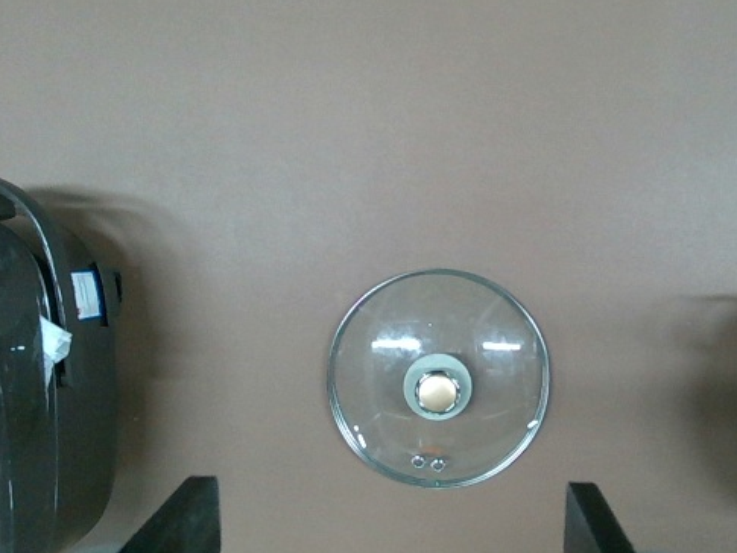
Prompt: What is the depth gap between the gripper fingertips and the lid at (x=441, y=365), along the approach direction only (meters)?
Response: about 0.432 m

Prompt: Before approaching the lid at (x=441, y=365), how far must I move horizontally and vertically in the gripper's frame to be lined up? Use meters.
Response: right by 0.021 m and down by 0.050 m

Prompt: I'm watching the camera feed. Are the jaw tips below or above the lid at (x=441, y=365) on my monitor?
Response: below

